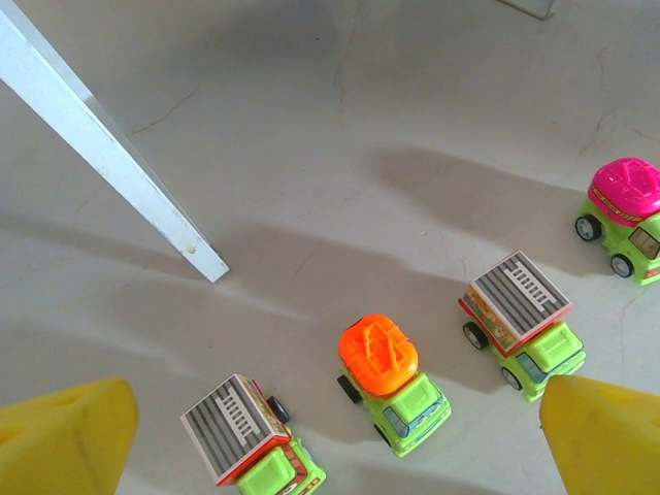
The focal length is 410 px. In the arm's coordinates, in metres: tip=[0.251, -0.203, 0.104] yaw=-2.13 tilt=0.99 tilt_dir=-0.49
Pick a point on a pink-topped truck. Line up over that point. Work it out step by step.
Pink-topped truck: pixel (624, 217)
Where the gripper would land: (363, 438)
Gap right in the image ≈ 0.120 m
Gap up in the image ≈ 0.081 m
Image right, in the arm's axes = (cos(yaw), sin(yaw)) = (cos(-2.13), sin(-2.13)) = (-0.531, -0.848)
Image up, in the arm's axes = (-sin(yaw), cos(yaw)) = (0.848, -0.531)
Move = gap right · image right + gap up · image up = 0.120 · (-0.531, -0.848) + 0.081 · (0.848, -0.531) = (0.005, -0.145) m
New position = tip + move = (0.251, -0.203) + (0.005, -0.145) = (0.256, -0.348) m
Distance to move = √(0.005² + (-0.145)²) = 0.145 m
Lined up already (within 0.02 m)? 0.145 ≥ 0.02, so no
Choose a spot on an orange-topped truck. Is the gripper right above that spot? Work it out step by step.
Orange-topped truck: pixel (392, 382)
Where the gripper would land: (363, 438)
Gap right in the image ≈ 0.014 m
Gap up in the image ≈ 0.015 m
Image right, in the arm's axes = (cos(yaw), sin(yaw)) = (cos(-2.13), sin(-2.13)) = (-0.531, -0.848)
Image up, in the arm's axes = (-sin(yaw), cos(yaw)) = (0.848, -0.531)
Move = gap right · image right + gap up · image up = 0.014 · (-0.531, -0.848) + 0.015 · (0.848, -0.531) = (0.005, -0.020) m
New position = tip + move = (0.251, -0.203) + (0.005, -0.020) = (0.256, -0.223) m
Distance to move = √(0.005² + (-0.020)²) = 0.021 m
Lined up (within 0.02 m)? 0.021 ≥ 0.02, so no
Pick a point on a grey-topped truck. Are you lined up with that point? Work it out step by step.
Grey-topped truck: pixel (253, 449)
Where the gripper would land: (363, 438)
Gap right in the image ≈ -0.036 m
Gap up in the image ≈ -0.006 m
Image right, in the arm's axes = (cos(yaw), sin(yaw)) = (cos(-2.13), sin(-2.13)) = (-0.531, -0.848)
Image up, in the arm's axes = (-sin(yaw), cos(yaw)) = (0.848, -0.531)
Move = gap right · image right + gap up · image up = -0.036 · (-0.531, -0.848) + (-0.006) · (0.848, -0.531) = (0.014, 0.034) m
New position = tip + move = (0.251, -0.203) + (0.014, 0.034) = (0.265, -0.169) m
Distance to move = √(0.014² + 0.034²) = 0.037 m
Lined up (within 0.02 m)? 0.037 ≥ 0.02, so no
